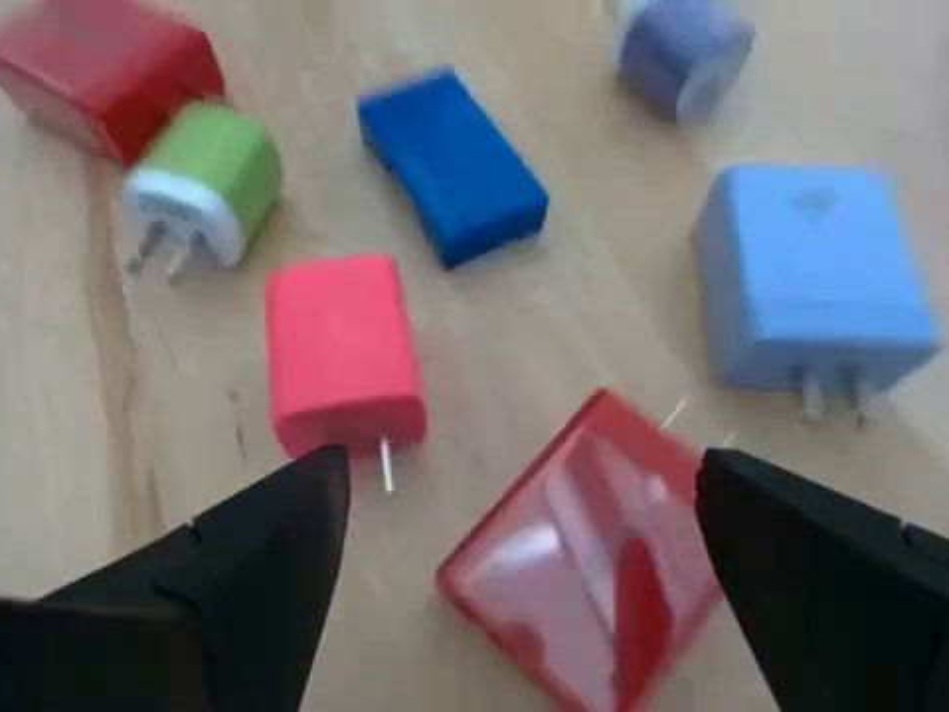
Prompt: If this photo were rotated 180 degrees, which would then sit nearer the bottom edge, the pink charger @ (x=341, y=356) or the dark blue block @ (x=453, y=163)?
Options: the dark blue block | the pink charger
Response: the dark blue block

Prompt: If I slice the image with a vertical cut through the gripper, which piece, left or right, would not contain the light blue charger @ (x=805, y=275)?
Options: left | right
Response: left

Prompt: In standard image pixel coordinates, would the check x(the green-and-white plug @ (x=204, y=192)) < x(the small purple plug @ (x=683, y=48)) pass?
Options: no | yes
Response: yes

Prompt: Picture a shutter sliding down over the image from the top. Which gets covered first: the red charger block @ (x=584, y=550) or the dark blue block @ (x=453, y=163)?
Options: the dark blue block | the red charger block
Response: the dark blue block

Prompt: Sweeping your eyes across this photo in one direction, from which side, right or left, should you start so that the light blue charger @ (x=805, y=275) is seen before the pink charger @ (x=341, y=356)?
Options: left | right
Response: right

Prompt: With pixel x growing to the right, is the gripper's x-coordinate smaller or larger than the green-and-white plug @ (x=204, y=192)'s in the camera image?
Options: smaller | larger
Response: larger

